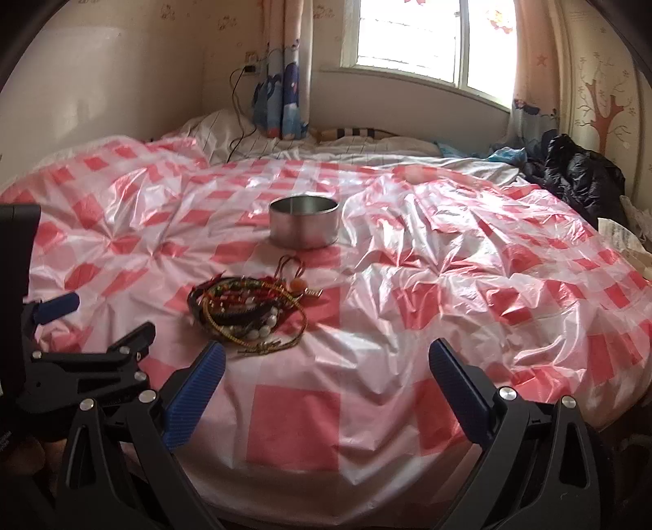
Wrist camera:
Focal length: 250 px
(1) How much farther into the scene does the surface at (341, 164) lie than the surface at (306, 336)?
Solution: Around 558 mm
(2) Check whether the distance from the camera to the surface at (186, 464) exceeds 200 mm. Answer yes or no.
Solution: No
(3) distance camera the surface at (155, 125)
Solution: Around 737 mm
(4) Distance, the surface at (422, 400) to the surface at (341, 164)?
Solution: Around 740 mm
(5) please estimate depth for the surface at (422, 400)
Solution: Around 151 mm
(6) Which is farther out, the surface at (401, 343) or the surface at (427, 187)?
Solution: The surface at (427, 187)
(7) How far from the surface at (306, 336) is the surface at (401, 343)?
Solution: Around 76 mm
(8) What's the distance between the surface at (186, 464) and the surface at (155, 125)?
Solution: Around 1169 mm
